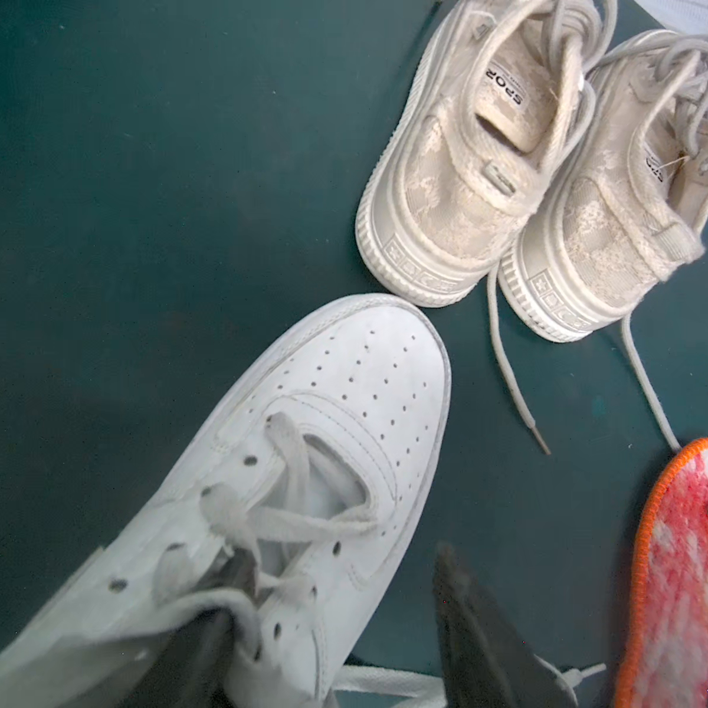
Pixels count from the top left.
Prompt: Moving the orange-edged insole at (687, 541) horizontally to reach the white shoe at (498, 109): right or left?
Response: Left

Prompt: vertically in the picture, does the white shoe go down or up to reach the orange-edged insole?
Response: Down

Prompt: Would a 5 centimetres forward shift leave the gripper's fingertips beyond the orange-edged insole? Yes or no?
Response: No

